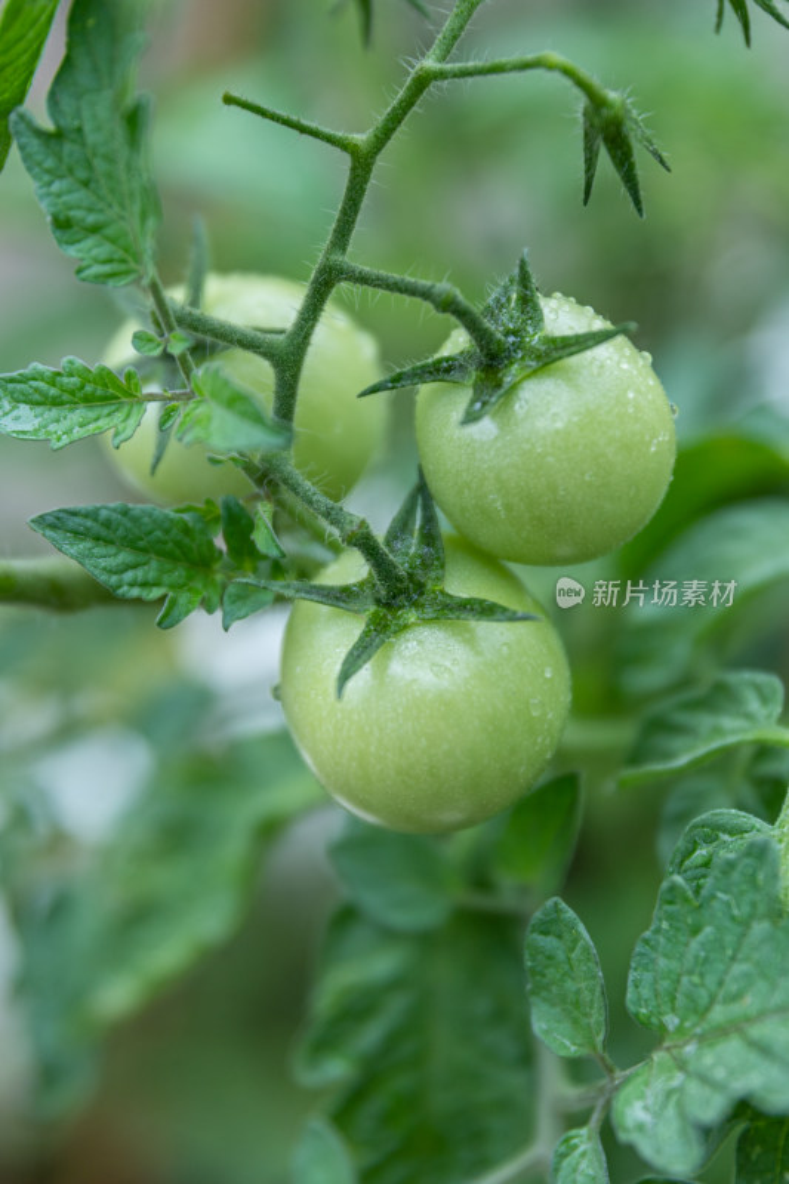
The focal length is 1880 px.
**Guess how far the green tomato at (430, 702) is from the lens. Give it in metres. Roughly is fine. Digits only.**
0.26

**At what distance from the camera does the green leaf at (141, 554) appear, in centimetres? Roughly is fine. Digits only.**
27

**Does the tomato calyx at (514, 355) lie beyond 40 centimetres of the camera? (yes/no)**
No

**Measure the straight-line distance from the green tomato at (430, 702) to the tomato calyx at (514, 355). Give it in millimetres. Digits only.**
50

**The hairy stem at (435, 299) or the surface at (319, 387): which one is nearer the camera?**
hairy stem at (435, 299)

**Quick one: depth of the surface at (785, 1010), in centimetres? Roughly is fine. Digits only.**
24

